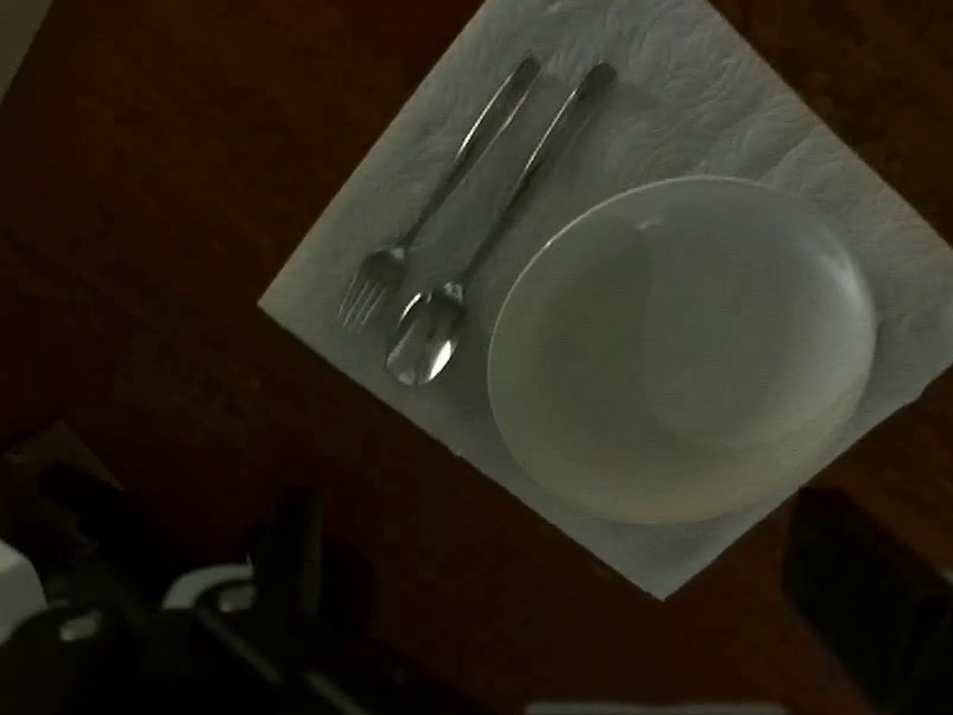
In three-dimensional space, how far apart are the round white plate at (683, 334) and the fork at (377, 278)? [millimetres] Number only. 185
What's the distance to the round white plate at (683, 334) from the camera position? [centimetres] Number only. 51.7
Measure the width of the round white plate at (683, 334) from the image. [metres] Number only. 0.215
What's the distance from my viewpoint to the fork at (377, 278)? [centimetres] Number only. 51.6
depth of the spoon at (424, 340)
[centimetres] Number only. 53.5
